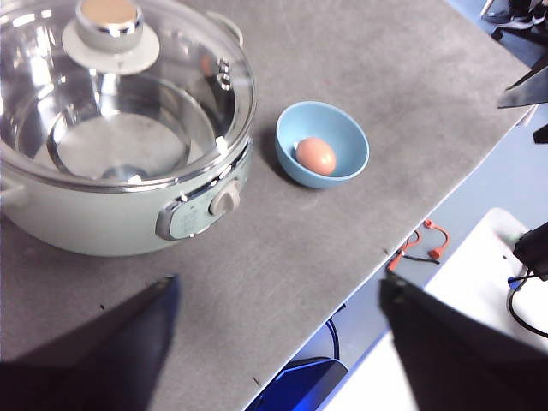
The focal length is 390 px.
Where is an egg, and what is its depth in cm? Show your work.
Pixel: (314, 154)
Endpoints: (298, 144), (335, 165)
Apparent size = √((335 − 298)² + (165 − 144)²) = 43 px
Actual size ≈ 5.2 cm
Distance = focal length × actual size ÷ apparent size = 390 × 5.2 ÷ 43 = 47.2 cm
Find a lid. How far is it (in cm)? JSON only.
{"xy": [128, 96], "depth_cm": 41.9}
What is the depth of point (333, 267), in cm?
44.2
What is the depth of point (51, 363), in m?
0.076
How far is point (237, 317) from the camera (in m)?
0.386
